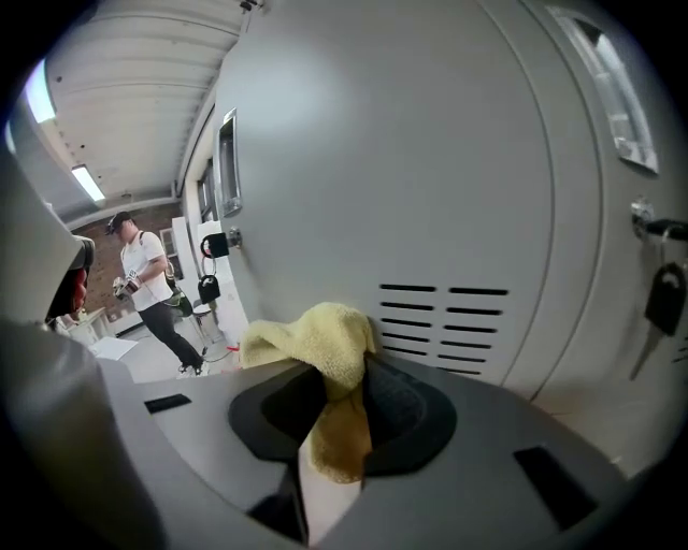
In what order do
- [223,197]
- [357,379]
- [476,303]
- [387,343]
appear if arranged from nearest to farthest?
[476,303]
[357,379]
[387,343]
[223,197]

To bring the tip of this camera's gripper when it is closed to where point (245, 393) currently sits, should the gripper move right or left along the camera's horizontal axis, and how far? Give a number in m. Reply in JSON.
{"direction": "left", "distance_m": 0.028}

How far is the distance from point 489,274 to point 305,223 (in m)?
0.11

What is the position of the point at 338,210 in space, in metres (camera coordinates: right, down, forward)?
(-0.004, -0.036, 0.091)

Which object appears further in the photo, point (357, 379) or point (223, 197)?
point (223, 197)

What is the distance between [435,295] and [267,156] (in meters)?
0.15

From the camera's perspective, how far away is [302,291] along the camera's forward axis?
0.12 meters

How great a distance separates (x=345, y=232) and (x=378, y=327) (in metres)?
0.07

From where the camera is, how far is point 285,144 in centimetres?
9.3

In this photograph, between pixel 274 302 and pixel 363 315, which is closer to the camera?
pixel 363 315

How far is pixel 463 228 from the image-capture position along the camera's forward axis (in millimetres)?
62

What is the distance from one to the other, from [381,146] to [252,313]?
0.684 feet

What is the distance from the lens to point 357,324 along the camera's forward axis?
0.10m

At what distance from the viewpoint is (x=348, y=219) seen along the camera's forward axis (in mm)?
90

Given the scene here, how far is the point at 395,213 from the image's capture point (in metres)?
0.08

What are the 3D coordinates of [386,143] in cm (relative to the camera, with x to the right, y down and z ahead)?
(2.0, -6.4, 6.6)

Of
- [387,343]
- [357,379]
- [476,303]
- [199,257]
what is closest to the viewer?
[476,303]

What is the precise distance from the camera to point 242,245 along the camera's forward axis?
0.486 feet

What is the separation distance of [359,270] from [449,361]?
81 millimetres

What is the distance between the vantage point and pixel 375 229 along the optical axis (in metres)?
0.08

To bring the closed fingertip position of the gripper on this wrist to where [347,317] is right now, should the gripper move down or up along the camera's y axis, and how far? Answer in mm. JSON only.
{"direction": "up", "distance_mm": 25}

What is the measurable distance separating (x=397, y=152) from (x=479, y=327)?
9.9 cm

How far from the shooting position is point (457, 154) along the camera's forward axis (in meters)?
0.05

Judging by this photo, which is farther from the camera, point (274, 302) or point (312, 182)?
point (274, 302)

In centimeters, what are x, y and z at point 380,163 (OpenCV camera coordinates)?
(1.7, -5.4, 7.2)

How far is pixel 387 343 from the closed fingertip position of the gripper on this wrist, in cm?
3.8

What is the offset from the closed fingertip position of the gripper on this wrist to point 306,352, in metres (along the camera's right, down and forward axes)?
(-0.015, -0.008, -0.023)
